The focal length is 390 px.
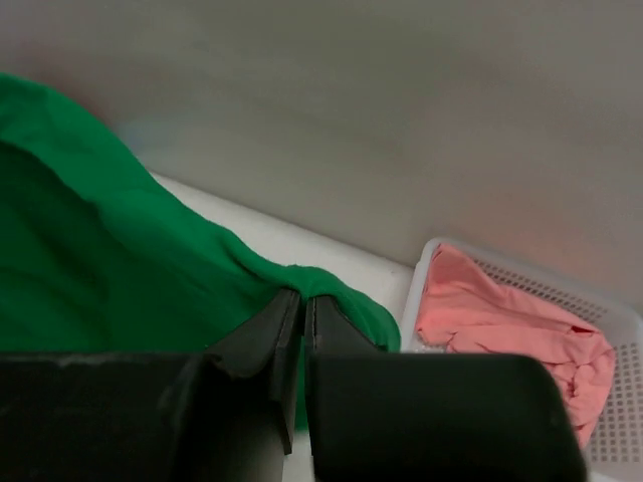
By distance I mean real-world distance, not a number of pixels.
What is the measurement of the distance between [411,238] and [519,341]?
0.722 ft

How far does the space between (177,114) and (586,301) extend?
0.663 m

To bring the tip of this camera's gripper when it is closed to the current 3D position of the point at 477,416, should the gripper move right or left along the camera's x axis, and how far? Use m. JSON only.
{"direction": "right", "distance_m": 0.019}

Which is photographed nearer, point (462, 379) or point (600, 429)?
point (462, 379)

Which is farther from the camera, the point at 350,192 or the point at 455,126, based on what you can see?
the point at 350,192

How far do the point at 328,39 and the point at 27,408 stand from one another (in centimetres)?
44.8

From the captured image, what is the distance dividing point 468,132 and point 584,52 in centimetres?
12.7

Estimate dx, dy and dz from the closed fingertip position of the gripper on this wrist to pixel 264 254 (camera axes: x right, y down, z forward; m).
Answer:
(-0.088, -0.004, 0.502)

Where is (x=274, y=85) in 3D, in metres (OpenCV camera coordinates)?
(-0.057, -0.196, 0.477)

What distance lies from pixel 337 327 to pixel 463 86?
393mm

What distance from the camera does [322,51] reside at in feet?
1.395

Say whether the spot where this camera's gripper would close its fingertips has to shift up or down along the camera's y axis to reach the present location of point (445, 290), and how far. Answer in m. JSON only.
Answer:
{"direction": "down", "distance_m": 0.048}

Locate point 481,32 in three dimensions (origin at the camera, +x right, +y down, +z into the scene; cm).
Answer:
(15.0, -20.1, 36.5)

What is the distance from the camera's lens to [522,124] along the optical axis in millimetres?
423

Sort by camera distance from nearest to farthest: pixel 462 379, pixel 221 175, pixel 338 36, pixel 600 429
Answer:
1. pixel 462 379
2. pixel 338 36
3. pixel 600 429
4. pixel 221 175

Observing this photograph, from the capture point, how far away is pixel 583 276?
0.575 m

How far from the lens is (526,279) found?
1.944ft

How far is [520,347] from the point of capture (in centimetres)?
57.4

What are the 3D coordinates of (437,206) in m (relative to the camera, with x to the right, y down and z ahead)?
(0.163, -0.057, 0.553)

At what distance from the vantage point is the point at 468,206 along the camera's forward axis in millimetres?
536

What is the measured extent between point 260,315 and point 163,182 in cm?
65.3

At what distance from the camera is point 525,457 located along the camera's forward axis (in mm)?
30

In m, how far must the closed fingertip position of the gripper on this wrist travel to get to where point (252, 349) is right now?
0.066

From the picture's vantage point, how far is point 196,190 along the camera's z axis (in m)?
0.699

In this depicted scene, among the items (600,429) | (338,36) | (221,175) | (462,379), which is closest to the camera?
(462,379)

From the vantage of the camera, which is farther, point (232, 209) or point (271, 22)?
point (232, 209)

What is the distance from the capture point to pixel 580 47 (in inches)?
13.82
